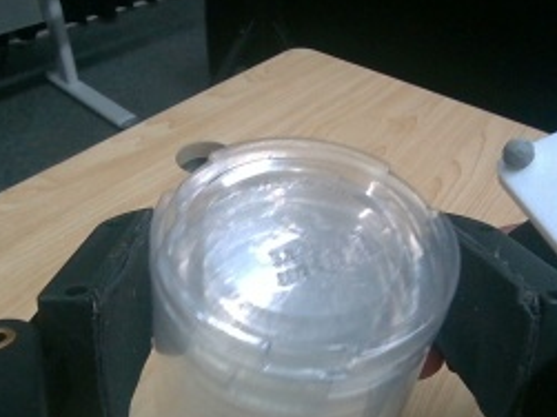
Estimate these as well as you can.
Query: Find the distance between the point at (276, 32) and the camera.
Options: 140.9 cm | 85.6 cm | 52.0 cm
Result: 140.9 cm
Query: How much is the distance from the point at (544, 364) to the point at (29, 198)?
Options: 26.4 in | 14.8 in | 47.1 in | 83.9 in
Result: 14.8 in
